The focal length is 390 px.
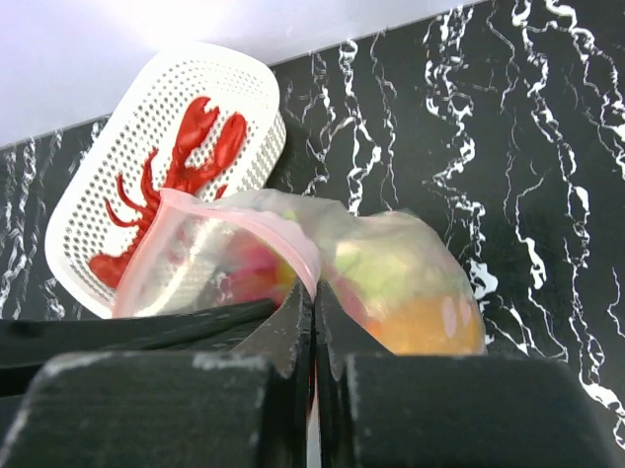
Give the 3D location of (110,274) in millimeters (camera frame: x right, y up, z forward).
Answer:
(-257, -52, 491)

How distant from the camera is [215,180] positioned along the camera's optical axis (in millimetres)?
542

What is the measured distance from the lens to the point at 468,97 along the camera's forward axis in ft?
1.51

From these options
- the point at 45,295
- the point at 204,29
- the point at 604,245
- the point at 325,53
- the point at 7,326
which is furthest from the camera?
the point at 45,295

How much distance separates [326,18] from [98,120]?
440 millimetres

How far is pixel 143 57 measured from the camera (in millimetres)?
560

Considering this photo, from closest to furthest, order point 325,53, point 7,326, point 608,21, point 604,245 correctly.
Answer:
point 7,326 < point 604,245 < point 608,21 < point 325,53

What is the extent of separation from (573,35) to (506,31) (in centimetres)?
7.2

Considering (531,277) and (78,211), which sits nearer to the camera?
(531,277)

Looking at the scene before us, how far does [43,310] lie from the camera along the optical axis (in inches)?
23.67

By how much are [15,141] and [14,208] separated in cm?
14.6

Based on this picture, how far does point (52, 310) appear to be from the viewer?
59.5 cm

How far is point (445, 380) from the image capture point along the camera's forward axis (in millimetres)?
33

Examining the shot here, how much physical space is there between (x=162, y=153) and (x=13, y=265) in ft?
1.10

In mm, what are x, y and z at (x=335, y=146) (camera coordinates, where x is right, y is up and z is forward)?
(30, 114, 505)

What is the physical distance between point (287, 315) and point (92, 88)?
2.173 feet

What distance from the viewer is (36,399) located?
33mm

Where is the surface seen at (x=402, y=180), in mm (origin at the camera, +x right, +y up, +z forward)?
(107, 64, 461)

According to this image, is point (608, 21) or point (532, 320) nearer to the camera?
point (532, 320)

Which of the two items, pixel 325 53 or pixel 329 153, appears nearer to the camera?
pixel 329 153

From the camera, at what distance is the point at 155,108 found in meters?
0.57

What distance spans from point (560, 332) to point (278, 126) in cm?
38.0

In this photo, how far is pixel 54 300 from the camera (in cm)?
59.9
